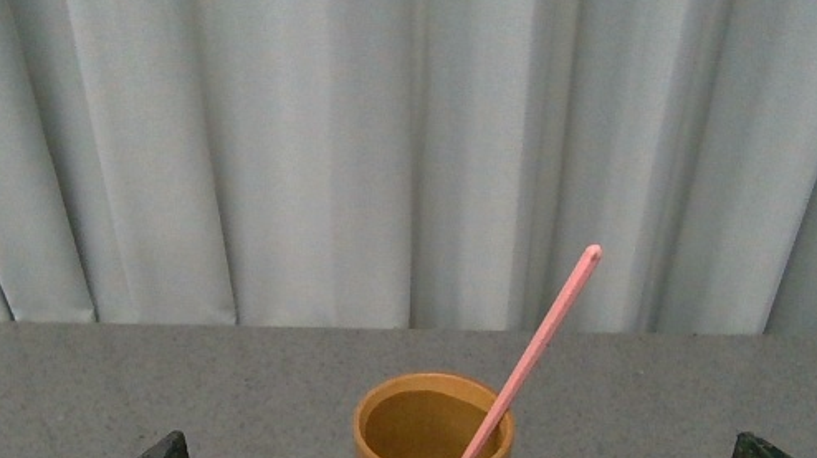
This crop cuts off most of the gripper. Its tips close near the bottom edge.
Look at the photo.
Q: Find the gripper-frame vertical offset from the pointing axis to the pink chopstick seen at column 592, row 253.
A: 5.6 cm down
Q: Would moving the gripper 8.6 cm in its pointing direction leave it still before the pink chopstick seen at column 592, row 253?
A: yep
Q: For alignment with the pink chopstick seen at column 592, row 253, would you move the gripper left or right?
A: right
